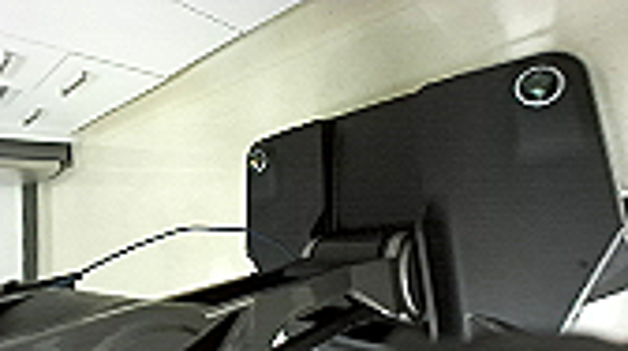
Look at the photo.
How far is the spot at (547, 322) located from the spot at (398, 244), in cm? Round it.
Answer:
20
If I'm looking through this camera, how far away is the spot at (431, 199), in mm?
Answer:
507
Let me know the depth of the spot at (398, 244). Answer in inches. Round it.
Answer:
19
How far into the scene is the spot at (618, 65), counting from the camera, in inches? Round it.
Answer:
24
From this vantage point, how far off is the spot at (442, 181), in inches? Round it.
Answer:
20
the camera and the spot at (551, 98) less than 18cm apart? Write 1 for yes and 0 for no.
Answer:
0
